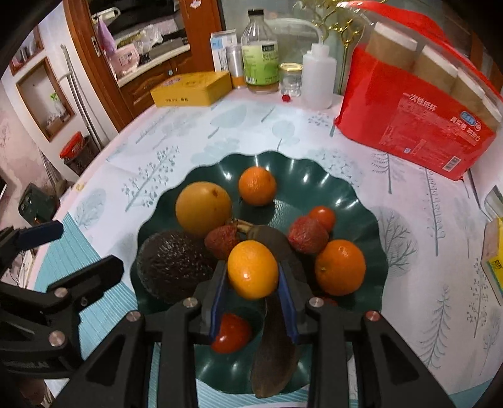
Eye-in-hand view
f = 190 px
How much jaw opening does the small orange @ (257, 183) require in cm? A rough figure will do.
roughly 4 cm

